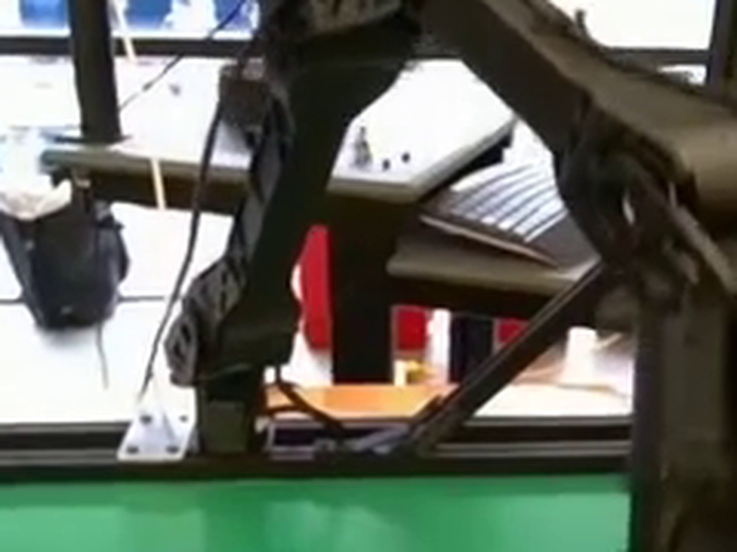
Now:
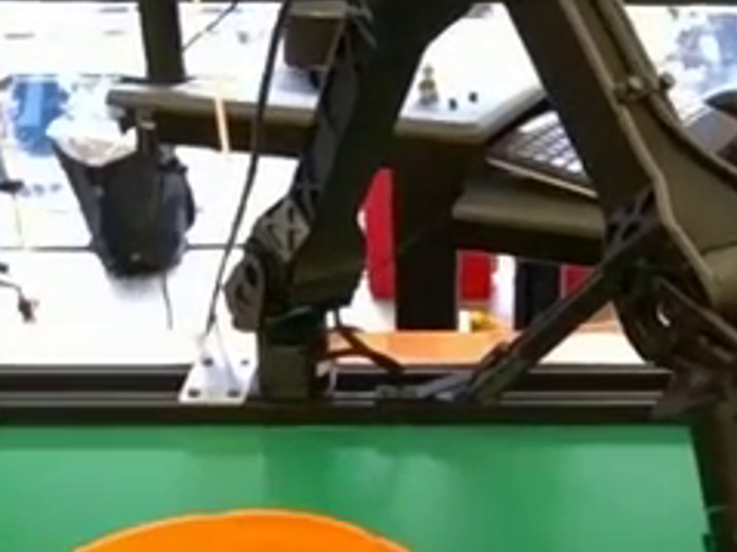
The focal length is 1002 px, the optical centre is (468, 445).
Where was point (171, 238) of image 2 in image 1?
[103, 291]
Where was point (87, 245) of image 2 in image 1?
[18, 298]
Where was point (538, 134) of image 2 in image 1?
[469, 192]
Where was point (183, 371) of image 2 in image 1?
[121, 428]
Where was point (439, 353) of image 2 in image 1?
[376, 406]
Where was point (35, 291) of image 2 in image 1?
out of view
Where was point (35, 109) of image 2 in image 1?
out of view
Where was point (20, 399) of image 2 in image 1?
out of view
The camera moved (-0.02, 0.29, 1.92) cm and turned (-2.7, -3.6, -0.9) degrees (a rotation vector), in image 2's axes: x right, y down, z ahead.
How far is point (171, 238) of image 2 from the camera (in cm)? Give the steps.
Same point in image 1: (103, 291)
Lens distortion: small
Corrected for the turn = (103, 291) rotated by (2.7, 3.6, 0.9) degrees = (173, 241)
Parallax in y = 241 - 238 = 3 px, too small to triangulate
Estimated depth ~ 324.3 cm
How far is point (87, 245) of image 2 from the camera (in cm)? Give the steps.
Same point in image 1: (18, 298)
Lens distortion: small
Corrected for the turn = (18, 298) rotated by (2.7, 3.6, 0.9) degrees = (91, 247)
Parallax in x = 91 - 87 = 4 px, too small to triangulate
Estimated depth ~ 341.7 cm
